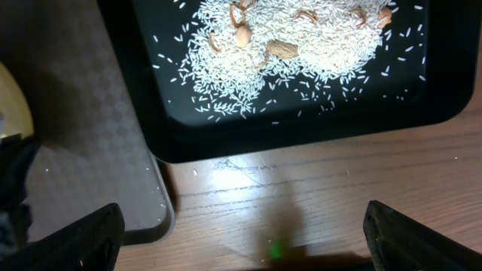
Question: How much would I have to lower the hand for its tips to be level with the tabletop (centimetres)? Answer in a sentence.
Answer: I'd estimate 16.2 cm.

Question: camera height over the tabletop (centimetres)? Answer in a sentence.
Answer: It's 23.7 cm up.

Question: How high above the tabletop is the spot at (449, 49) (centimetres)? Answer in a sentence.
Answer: Its height is 1.7 cm.

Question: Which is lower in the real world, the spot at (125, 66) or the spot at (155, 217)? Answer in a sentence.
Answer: The spot at (155, 217) is lower.

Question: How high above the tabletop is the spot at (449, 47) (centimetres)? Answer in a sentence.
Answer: It's 1.7 cm up.

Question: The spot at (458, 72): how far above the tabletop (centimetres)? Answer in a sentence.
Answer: It's 2.7 cm up.

